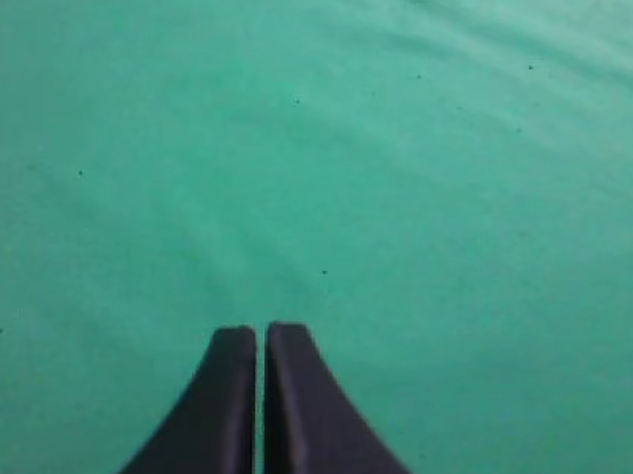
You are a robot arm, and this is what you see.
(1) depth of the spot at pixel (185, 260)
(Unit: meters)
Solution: 0.289 meters
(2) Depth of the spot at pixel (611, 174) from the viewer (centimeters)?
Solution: 33.5 centimeters
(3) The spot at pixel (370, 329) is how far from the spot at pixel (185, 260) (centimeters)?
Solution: 7.3 centimeters
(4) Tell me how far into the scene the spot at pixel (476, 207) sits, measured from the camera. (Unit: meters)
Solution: 0.318 meters
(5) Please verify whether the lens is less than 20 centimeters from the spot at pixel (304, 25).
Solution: no
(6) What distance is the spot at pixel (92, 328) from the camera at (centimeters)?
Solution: 26.9 centimeters
